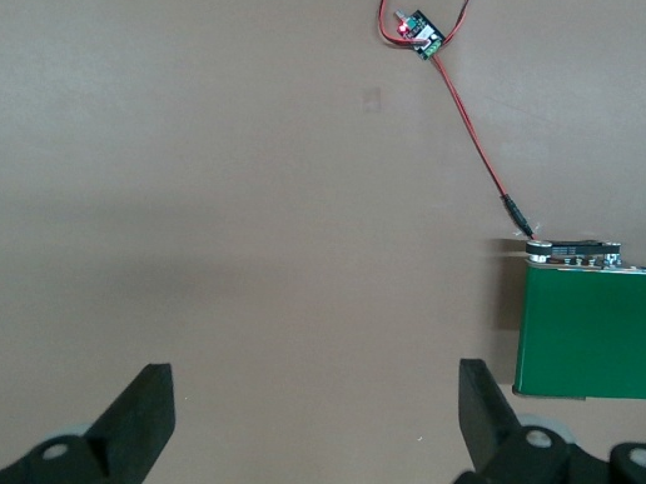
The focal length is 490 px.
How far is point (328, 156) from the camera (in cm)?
58.5
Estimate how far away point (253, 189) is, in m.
0.586
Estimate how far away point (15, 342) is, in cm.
59.3
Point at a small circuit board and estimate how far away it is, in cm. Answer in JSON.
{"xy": [413, 26], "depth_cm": 56.8}
